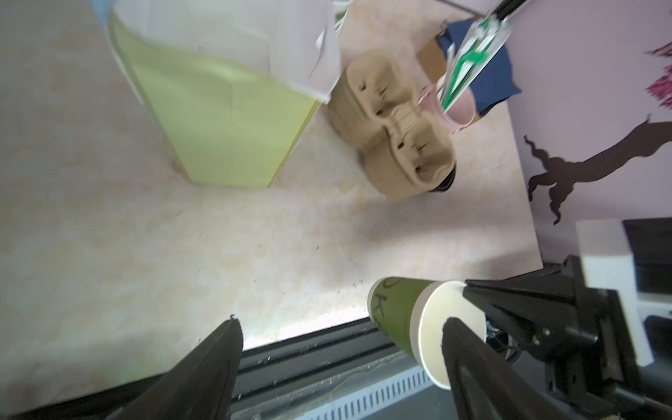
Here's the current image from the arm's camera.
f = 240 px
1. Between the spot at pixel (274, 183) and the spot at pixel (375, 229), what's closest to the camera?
the spot at pixel (274, 183)
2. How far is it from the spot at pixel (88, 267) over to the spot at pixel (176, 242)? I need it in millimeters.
about 90 mm
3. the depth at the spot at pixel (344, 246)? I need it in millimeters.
about 410 mm
